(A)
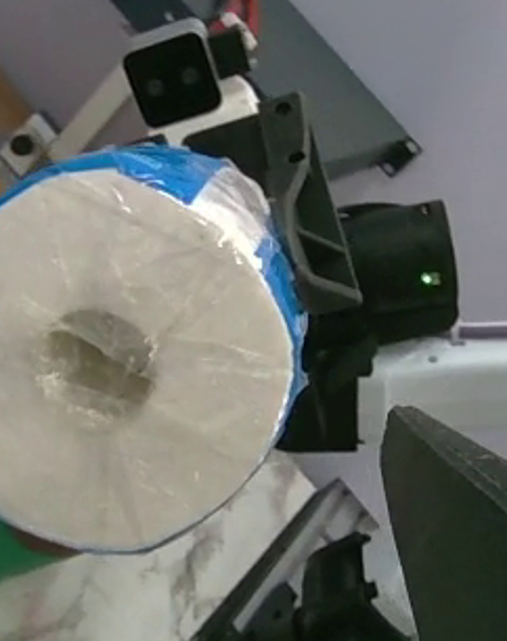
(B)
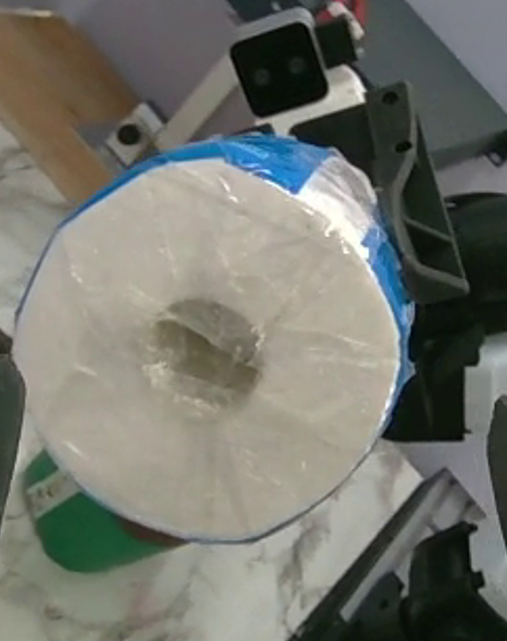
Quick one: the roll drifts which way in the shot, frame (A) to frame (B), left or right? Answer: Right
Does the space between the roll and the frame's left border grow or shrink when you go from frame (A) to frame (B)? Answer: Grow
